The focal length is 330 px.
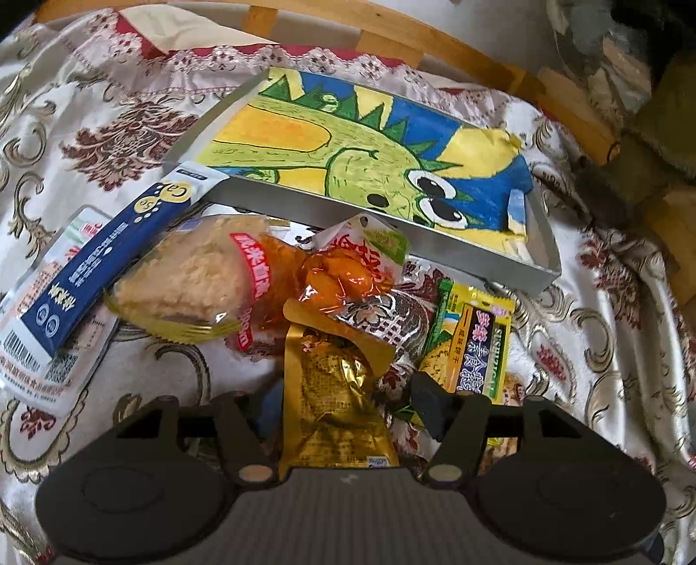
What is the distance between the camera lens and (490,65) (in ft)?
1.49

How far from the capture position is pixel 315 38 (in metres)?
0.39

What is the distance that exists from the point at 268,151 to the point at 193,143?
0.247ft

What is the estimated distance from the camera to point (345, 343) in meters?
0.16

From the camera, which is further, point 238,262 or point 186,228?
point 186,228

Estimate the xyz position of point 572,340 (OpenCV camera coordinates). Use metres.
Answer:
(0.225, 0.039, 0.271)

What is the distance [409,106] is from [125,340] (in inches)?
16.09

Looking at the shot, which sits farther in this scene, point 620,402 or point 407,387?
point 620,402

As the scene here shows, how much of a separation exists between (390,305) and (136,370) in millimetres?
147

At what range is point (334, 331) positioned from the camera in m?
0.15

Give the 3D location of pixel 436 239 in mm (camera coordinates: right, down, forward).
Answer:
(63, -46, 228)

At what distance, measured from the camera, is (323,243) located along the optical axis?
0.689ft

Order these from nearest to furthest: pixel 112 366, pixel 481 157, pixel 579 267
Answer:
1. pixel 112 366
2. pixel 579 267
3. pixel 481 157

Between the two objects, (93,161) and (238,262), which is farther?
(93,161)

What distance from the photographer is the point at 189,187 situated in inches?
7.19

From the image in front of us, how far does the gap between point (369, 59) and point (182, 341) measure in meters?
0.44

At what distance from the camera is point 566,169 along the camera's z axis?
1.138 ft

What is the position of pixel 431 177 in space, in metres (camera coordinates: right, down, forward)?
(0.086, -0.134, 0.321)

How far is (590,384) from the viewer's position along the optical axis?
0.24 meters

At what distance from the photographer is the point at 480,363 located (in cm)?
17.5

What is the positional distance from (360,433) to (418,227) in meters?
0.15

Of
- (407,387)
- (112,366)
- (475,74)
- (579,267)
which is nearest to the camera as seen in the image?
(112,366)

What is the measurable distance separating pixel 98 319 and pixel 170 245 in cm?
6.2
